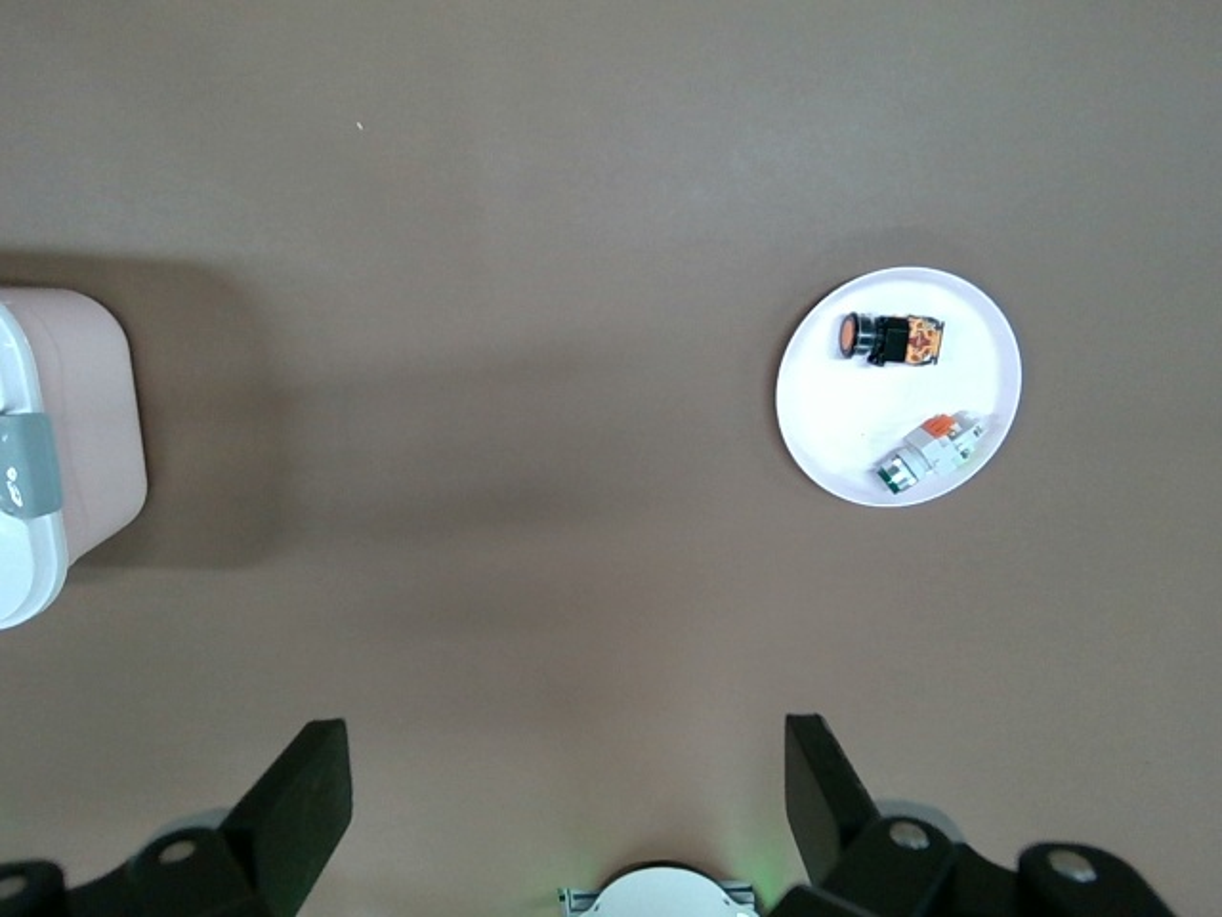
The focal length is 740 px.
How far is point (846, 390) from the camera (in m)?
0.576
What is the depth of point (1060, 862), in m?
0.095
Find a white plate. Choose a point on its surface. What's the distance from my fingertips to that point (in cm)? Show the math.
Where the fingertips would meet: pixel (566, 730), depth ≈ 16.4 cm
White plate: pixel (846, 411), depth ≈ 58.0 cm
Forward = object depth − fingertip depth = 58.0 − 16.4 = 41.6 cm
Right of the fingertips ≈ 19.3 cm
Down from the fingertips ≈ -9.9 cm
Distance = √(forward² + right² + down²) = √(41.6² + 19.3² + (-9.9)²) = 46.9 cm
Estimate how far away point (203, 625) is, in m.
0.649
